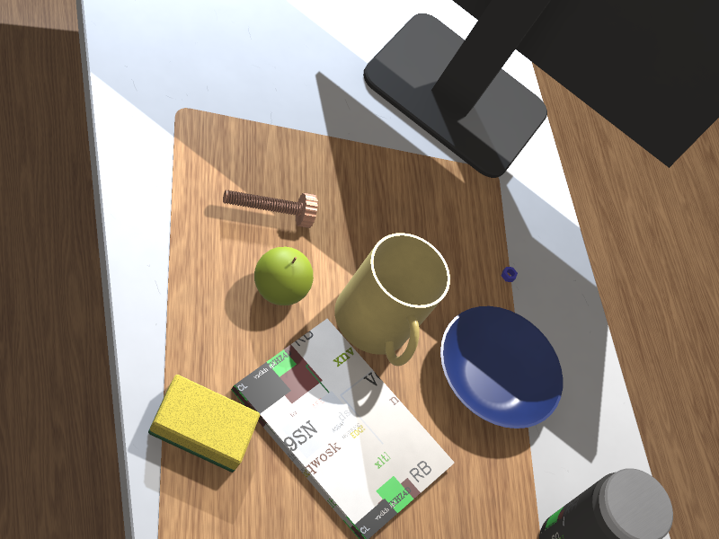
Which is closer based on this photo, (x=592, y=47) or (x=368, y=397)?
(x=368, y=397)

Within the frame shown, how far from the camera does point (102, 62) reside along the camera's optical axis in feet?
5.013

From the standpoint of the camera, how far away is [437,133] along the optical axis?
1.651 metres

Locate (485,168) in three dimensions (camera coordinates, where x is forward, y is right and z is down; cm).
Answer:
(165.0, 15.7, -12.6)

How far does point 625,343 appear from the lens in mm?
2497

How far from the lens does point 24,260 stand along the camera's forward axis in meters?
2.121

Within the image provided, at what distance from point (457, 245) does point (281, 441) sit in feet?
1.197

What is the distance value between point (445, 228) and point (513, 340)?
6.39 inches

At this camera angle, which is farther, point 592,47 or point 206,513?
point 592,47

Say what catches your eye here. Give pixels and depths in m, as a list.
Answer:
- bolt (288, 207): 1.488 m
- jar (615, 510): 1.302 m

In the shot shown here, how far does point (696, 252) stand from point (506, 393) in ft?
4.302

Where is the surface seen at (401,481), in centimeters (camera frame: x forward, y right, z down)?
(138.0, 4.3, 22.1)

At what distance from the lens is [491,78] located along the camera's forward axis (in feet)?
5.318

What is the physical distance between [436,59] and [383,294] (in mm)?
457

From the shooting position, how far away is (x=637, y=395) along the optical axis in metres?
2.445

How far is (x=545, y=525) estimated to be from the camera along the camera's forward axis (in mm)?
1409

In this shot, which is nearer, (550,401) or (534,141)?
(550,401)

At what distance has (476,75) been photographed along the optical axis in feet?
5.348
